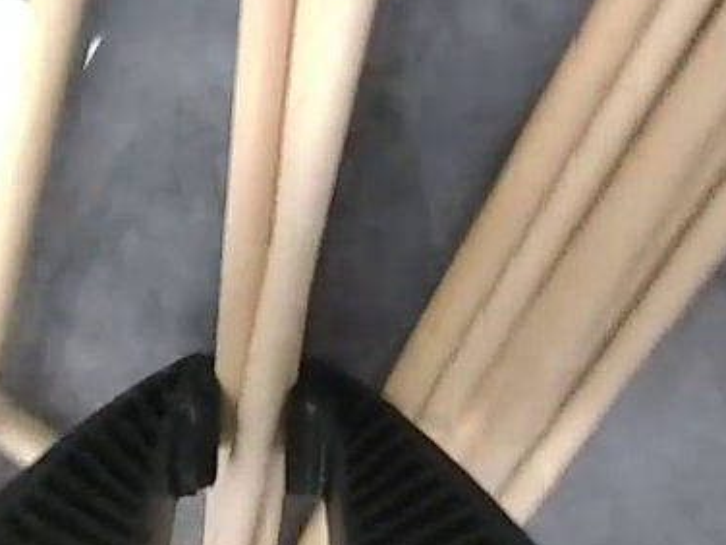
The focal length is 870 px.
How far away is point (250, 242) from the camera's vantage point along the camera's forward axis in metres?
0.110

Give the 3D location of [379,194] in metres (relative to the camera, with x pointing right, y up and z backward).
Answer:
(0.002, 0.010, -0.114)

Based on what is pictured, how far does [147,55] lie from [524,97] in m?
0.046

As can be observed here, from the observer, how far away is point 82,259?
0.385 feet

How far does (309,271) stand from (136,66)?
3.3 cm

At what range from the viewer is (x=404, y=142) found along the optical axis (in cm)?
11.0

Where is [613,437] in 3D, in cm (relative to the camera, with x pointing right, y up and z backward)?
(3.8, -2.5, -13.6)

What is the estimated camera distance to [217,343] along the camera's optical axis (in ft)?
0.411

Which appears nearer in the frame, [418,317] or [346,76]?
[346,76]

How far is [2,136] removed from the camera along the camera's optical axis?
10.2 cm

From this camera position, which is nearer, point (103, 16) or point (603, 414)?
point (103, 16)

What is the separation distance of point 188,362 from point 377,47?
0.050m

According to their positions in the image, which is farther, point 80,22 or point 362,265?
point 362,265

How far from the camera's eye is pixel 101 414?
105mm

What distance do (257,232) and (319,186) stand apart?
0.047 feet

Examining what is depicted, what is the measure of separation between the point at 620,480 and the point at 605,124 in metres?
0.064

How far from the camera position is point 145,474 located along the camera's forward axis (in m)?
0.101

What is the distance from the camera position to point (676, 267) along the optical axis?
11.5cm

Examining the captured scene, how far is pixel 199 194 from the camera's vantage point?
0.113m

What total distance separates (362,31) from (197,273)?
0.044 meters

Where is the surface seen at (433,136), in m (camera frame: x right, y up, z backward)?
(0.009, 0.017, -0.110)
